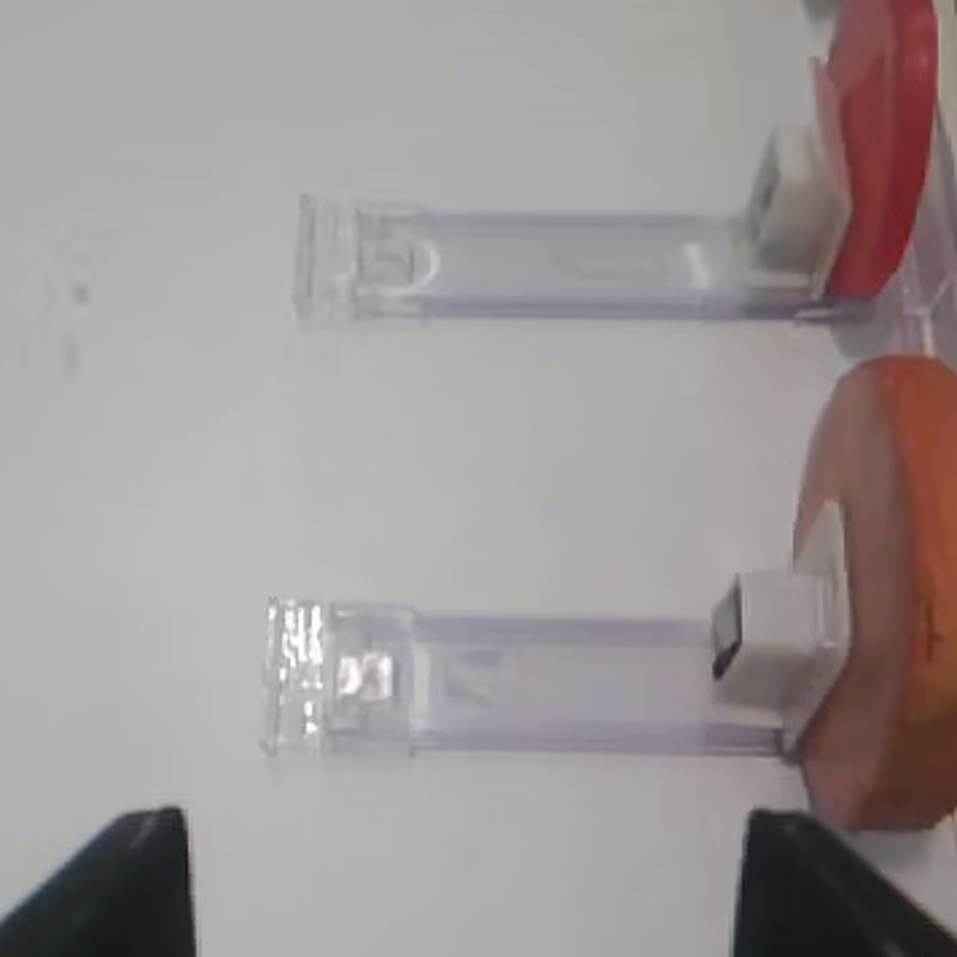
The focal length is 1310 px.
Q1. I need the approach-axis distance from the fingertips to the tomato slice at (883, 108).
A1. Approx. 22.7 centimeters

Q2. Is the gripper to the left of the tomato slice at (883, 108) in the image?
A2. Yes

